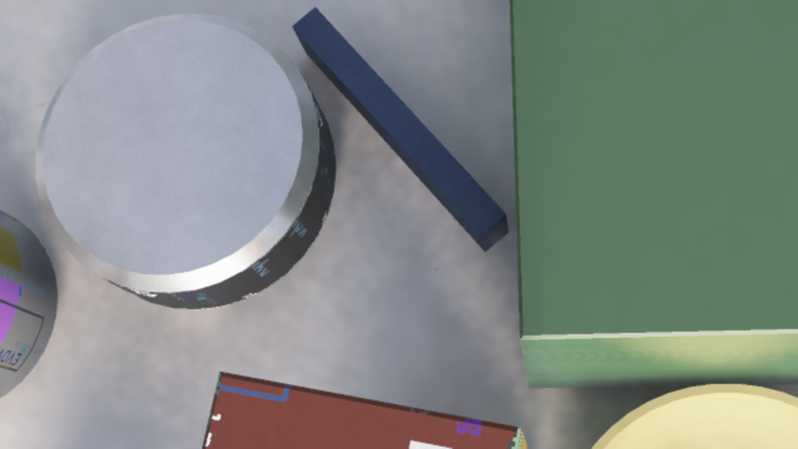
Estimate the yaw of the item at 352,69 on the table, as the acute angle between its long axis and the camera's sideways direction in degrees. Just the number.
50
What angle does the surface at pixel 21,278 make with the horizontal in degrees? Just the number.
90
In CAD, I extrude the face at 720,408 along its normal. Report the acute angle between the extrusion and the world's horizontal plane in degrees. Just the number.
35
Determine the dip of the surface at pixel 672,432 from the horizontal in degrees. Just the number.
40
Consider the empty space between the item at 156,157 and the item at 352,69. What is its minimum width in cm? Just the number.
0.8
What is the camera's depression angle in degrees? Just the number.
73
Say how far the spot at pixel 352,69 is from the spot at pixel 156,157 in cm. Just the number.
6.3
